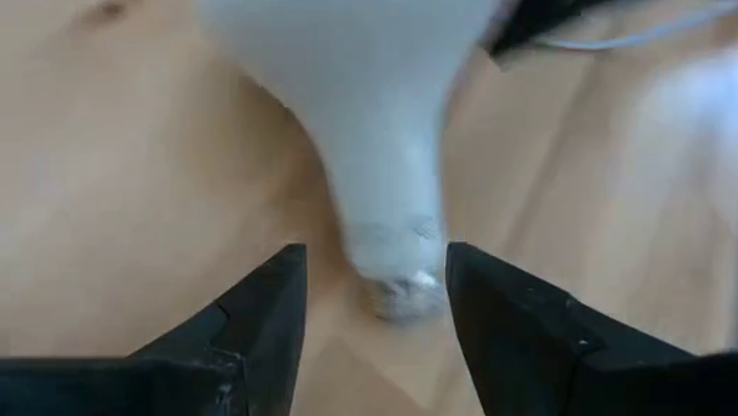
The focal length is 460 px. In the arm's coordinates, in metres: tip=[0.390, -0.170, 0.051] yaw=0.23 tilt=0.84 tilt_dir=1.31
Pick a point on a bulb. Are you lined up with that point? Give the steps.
Bulb: at (347, 9)
Spot straight below the gripper: (281, 298)
Gap right in the picture ≈ -0.012 m (measured parallel to the ground, though from here the point appears right of the landing spot)
Gap up in the picture ≈ 0.062 m
Picture right, in the arm's axes = (cos(yaw), sin(yaw)) = (cos(0.23), sin(0.23)) = (0.974, 0.228)
Picture up, in the arm's axes = (-sin(yaw), cos(yaw)) = (-0.228, 0.974)
Move = gap right × picture right + gap up × picture up = -0.012 × (0.974, 0.228) + 0.062 × (-0.228, 0.974) = (-0.026, 0.058) m
New position = tip + move = (0.390, -0.170) + (-0.026, 0.058) = (0.364, -0.112) m
Length of the move = √((-0.026)² + 0.058²) = 0.064 m
Lined up (within 0.02 m)? 0.064 ≥ 0.02, so no
